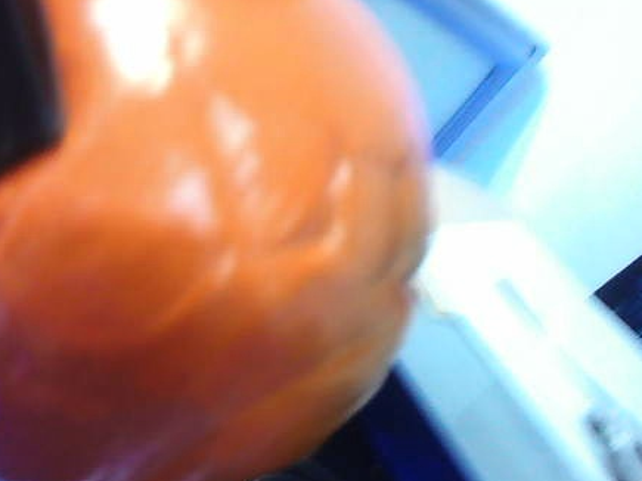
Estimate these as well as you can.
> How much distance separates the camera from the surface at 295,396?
Roughly 6.4 centimetres.
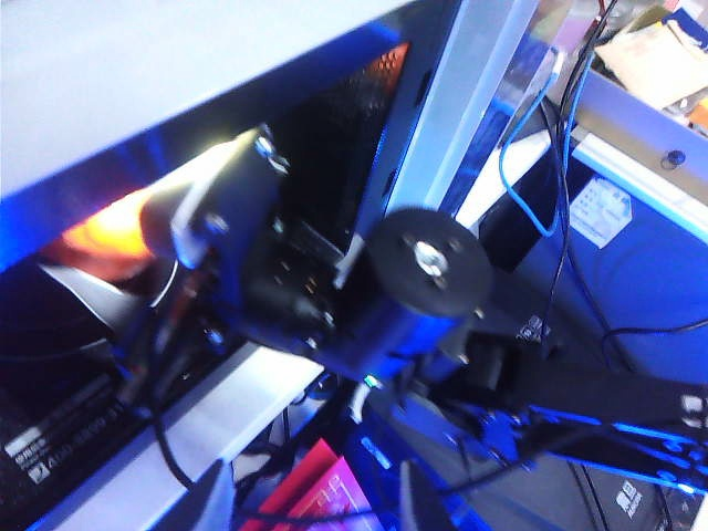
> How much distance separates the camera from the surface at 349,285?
Roughly 25.5 centimetres.
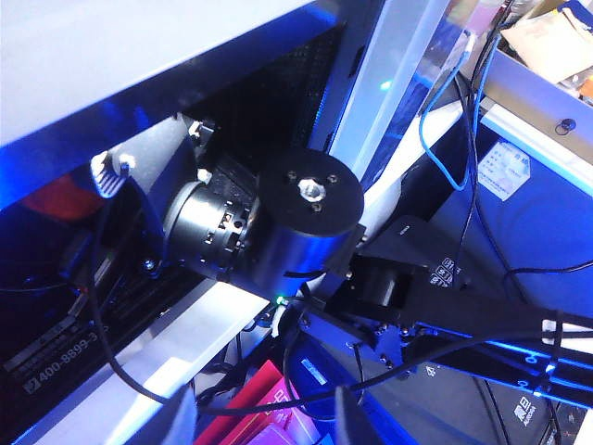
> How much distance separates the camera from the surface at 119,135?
Roughly 14.6 centimetres.
